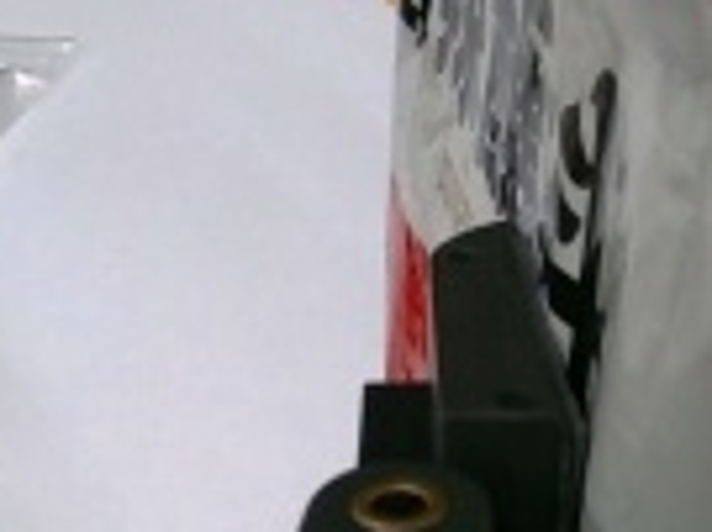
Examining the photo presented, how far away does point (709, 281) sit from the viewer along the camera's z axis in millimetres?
60

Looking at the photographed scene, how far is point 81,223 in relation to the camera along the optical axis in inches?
18.53

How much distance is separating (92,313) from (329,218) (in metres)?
0.100

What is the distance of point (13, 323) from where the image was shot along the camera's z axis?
426 millimetres

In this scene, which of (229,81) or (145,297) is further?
(229,81)

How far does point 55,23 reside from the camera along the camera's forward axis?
1.979 ft

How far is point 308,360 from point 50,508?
0.097m

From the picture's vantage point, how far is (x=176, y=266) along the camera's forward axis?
1.464 feet

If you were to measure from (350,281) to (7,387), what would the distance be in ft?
0.412

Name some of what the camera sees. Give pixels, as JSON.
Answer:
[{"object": "red packet", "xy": [561, 2]}]

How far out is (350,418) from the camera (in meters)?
0.380

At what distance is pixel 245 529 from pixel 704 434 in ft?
0.984

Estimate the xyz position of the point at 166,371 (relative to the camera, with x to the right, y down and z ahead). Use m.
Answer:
(-0.064, 0.036, 0.403)

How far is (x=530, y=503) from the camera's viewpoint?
0.077 m

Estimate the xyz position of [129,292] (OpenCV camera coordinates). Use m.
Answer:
(-0.083, 0.009, 0.437)

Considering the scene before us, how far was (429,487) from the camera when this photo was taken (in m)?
0.073
